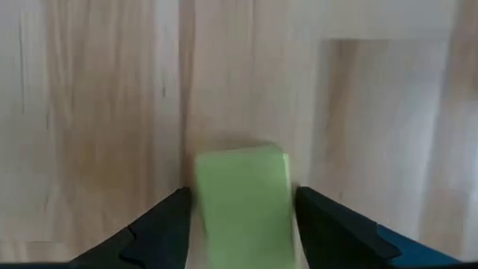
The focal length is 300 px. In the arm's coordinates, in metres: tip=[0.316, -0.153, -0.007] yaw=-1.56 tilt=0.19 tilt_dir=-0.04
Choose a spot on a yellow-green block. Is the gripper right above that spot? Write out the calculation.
Yellow-green block: pixel (243, 175)
Spot straight below the gripper: (246, 198)
Error right in the picture ≈ -0.003 m
Error up in the picture ≈ 0.012 m
Picture right, in the arm's axes = (cos(yaw), sin(yaw)) = (cos(-1.56), sin(-1.56)) = (0.011, -1.000)
Picture up, in the arm's axes = (-sin(yaw), cos(yaw)) = (1.000, 0.011)
Move = error right × picture right + error up × picture up = -0.003 × (0.011, -1.000) + 0.012 × (1.000, 0.011) = (0.012, 0.003) m
Target = tip + move = (0.316, -0.153) + (0.012, 0.003) = (0.328, -0.150) m
Distance to move = √(0.012² + 0.003²) = 0.012 m
Lined up (within 0.02 m)? 0.012 < 0.02, so yes
